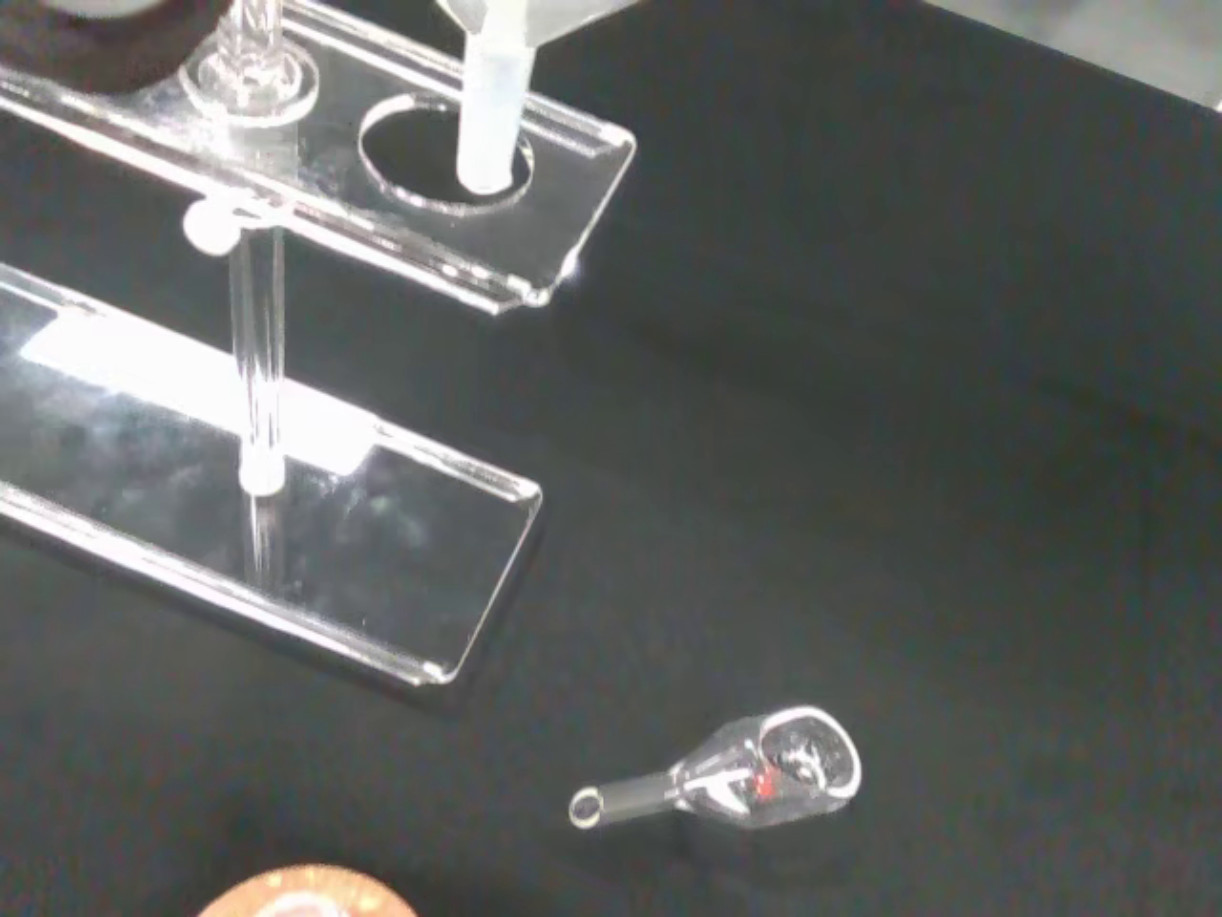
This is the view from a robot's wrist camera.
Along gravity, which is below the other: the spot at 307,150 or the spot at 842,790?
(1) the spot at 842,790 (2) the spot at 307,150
1

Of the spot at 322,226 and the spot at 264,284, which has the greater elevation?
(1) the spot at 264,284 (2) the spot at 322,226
2

